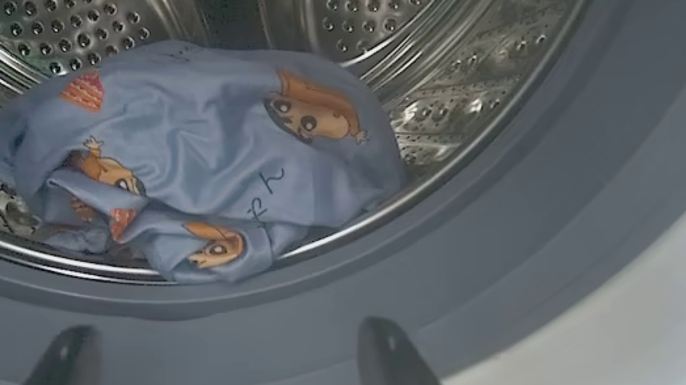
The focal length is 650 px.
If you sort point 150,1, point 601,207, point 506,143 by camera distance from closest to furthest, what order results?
point 601,207 → point 506,143 → point 150,1

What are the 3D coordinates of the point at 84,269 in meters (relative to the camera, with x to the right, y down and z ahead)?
(-0.103, 0.031, 0.245)

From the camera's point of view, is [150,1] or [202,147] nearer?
[202,147]

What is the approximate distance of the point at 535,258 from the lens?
187 mm

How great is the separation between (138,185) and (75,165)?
0.028m

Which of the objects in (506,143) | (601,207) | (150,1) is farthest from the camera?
(150,1)

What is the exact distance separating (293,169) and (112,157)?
0.240ft

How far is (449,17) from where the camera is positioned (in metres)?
0.524

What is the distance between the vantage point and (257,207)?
10.19 inches

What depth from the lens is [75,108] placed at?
0.246 metres

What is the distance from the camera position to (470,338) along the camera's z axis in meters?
0.190

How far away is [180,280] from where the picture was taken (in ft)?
0.817

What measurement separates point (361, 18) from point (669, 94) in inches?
14.99

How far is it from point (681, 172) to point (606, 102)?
29 millimetres

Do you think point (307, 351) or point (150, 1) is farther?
point (150, 1)

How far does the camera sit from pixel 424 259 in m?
0.223

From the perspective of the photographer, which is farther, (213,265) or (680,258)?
(213,265)

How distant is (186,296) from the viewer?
0.795 ft

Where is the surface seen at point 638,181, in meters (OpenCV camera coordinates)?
(0.070, -0.002, 0.166)

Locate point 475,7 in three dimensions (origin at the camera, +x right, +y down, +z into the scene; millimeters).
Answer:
(99, -140, 516)

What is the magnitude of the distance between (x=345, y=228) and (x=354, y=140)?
0.146 ft

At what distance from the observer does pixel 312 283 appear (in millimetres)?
242

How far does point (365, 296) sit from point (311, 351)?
0.091 ft
